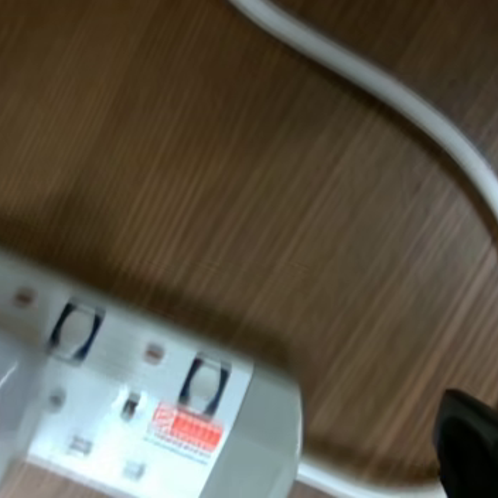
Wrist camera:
Question: Does the TCP fall short of the strip at column 51, row 371 after 5.5 inches along its heading? Reply YES or NO.
Answer: NO

